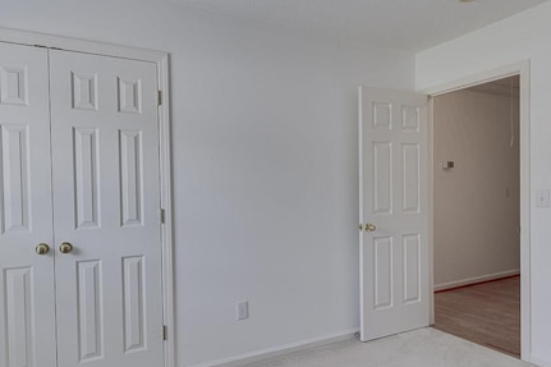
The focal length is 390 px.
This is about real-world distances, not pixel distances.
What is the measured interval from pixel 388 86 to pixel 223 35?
1.54 m

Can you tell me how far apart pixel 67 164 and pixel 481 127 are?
4.85m

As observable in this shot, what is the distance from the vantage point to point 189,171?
2452 millimetres

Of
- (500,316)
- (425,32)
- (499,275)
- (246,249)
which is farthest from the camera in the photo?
(499,275)

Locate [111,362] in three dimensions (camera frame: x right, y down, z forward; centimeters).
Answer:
(-96, 105, 213)

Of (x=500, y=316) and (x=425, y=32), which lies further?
(x=500, y=316)

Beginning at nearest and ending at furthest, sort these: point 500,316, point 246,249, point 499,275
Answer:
point 246,249 < point 500,316 < point 499,275

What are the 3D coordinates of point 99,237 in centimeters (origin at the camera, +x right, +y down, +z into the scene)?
(-102, 31, 212)

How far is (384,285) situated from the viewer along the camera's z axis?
317cm

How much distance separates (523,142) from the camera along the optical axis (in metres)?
2.91

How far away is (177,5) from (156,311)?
1913mm

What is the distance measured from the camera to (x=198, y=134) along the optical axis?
2.49m

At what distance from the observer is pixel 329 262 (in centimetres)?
306

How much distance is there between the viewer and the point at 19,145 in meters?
1.92

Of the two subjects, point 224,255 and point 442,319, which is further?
point 442,319

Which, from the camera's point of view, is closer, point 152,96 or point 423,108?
point 152,96

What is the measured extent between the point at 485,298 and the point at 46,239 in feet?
14.2

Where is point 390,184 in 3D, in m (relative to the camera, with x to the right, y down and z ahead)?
(0.91, 0.02, 3.25)

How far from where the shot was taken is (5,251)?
1.86 metres

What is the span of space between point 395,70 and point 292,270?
1940mm

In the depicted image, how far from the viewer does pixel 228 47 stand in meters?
2.65

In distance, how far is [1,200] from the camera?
1864 mm

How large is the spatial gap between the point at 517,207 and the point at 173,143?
5069 mm
